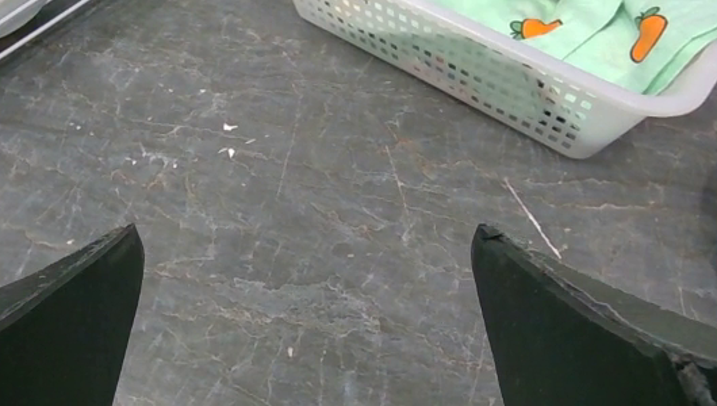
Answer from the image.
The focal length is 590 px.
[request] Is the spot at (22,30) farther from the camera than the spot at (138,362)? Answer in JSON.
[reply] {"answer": true}
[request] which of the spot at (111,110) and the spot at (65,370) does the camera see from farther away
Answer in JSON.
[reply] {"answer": "spot at (111,110)"}
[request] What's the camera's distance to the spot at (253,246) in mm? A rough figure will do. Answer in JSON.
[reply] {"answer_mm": 390}
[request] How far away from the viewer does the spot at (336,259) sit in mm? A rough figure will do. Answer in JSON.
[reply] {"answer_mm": 388}
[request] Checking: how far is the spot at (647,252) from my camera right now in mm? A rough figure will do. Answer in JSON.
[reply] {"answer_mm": 405}
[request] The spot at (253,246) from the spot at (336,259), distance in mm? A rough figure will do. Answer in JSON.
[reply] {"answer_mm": 56}
